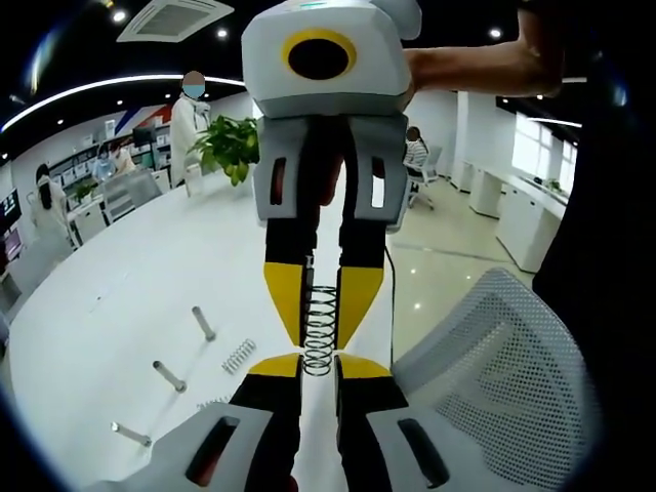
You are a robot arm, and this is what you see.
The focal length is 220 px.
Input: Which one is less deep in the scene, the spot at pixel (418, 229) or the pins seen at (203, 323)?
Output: the pins seen at (203, 323)
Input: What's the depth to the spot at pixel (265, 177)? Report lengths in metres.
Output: 0.106m
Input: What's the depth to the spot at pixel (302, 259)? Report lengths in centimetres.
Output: 10.4cm
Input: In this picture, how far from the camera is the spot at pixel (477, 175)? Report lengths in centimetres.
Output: 271.7cm
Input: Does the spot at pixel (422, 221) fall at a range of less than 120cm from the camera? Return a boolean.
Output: false
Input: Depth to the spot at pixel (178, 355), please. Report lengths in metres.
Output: 0.225m
